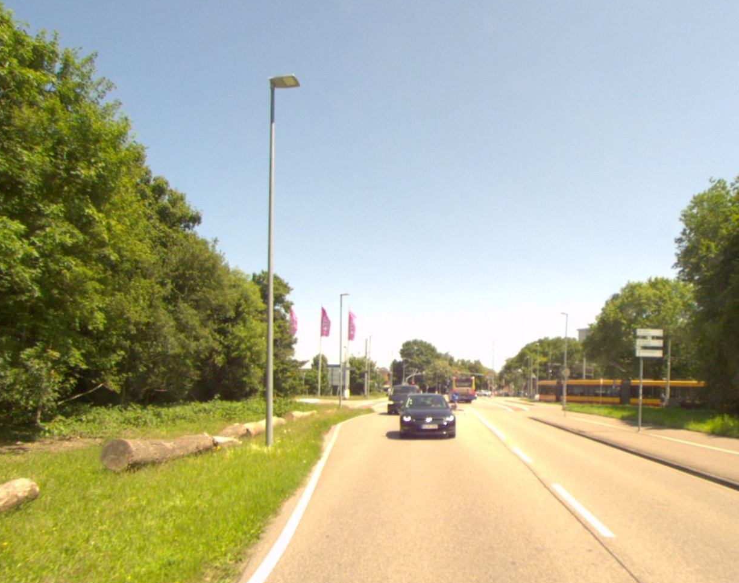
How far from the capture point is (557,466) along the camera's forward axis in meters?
11.5

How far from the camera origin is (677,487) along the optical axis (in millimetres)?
9481

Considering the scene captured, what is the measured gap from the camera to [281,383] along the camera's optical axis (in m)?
35.2

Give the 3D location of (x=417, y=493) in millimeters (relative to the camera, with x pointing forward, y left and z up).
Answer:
(8310, -765, -3204)

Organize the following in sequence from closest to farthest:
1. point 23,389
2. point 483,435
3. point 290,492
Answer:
point 290,492 < point 23,389 < point 483,435

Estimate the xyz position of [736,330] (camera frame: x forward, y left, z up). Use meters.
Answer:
(27.42, -19.82, -1.97)

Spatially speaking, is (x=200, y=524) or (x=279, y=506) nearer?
(x=200, y=524)

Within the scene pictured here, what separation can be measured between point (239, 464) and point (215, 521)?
4.39 meters

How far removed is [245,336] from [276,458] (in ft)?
57.2

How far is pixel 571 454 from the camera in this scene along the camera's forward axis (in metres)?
14.2

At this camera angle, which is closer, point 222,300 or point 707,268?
point 222,300

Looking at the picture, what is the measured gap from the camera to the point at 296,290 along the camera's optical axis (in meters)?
37.1

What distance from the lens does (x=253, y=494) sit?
7.70 m

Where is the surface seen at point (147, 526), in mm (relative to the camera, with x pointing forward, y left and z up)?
(6110, 2441, -2618)

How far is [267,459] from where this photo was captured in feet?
33.6

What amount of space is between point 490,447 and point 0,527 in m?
11.8

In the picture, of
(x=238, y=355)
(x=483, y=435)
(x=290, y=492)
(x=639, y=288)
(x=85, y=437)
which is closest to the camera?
(x=290, y=492)

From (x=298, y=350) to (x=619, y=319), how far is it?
56.5 metres

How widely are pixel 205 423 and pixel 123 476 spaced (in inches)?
455

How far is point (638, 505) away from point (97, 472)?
930cm

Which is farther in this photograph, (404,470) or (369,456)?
(369,456)

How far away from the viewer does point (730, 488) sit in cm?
877

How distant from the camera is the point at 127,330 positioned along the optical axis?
21.5 meters
